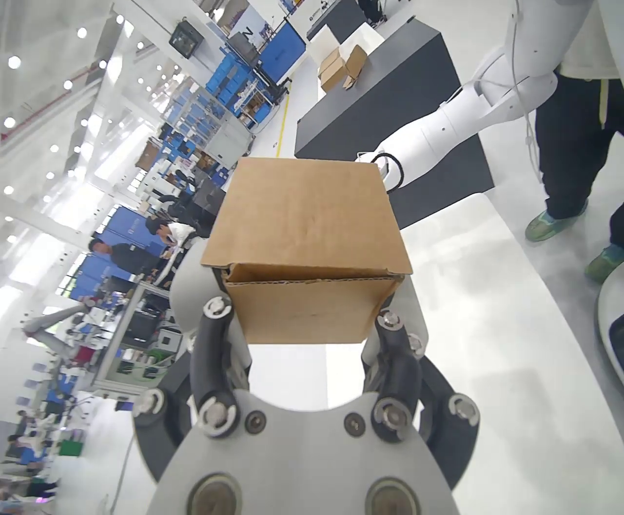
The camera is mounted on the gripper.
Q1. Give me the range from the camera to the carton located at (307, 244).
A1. about 9.9cm

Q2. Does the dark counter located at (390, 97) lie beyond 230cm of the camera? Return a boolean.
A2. false

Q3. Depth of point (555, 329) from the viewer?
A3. about 41.4cm

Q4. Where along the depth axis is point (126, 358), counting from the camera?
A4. about 247.8cm

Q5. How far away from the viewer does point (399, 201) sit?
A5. about 135.1cm

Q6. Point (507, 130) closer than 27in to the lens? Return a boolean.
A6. false

